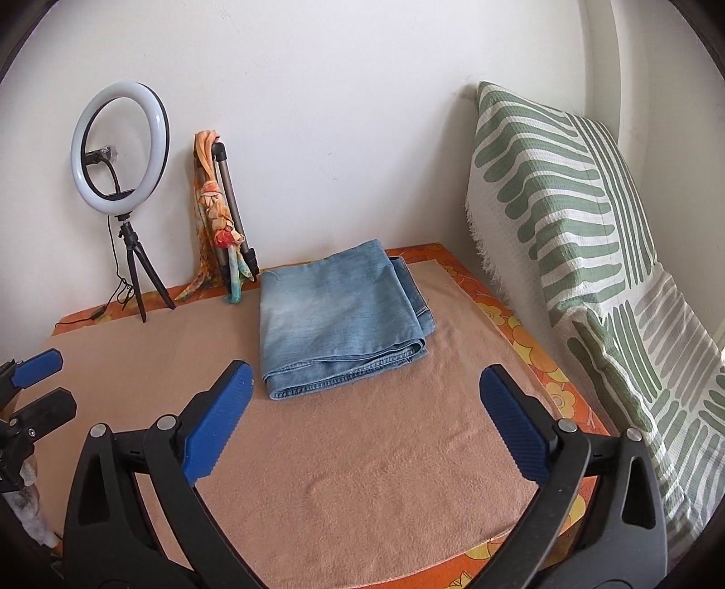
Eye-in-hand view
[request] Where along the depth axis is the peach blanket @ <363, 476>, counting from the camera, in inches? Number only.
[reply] 10.0
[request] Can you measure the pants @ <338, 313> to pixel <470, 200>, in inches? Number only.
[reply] 15.6
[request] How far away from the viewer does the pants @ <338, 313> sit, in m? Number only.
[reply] 0.425
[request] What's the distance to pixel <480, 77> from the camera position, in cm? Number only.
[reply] 48.0
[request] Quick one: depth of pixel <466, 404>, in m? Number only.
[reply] 0.328
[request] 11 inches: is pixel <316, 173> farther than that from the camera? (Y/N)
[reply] Y
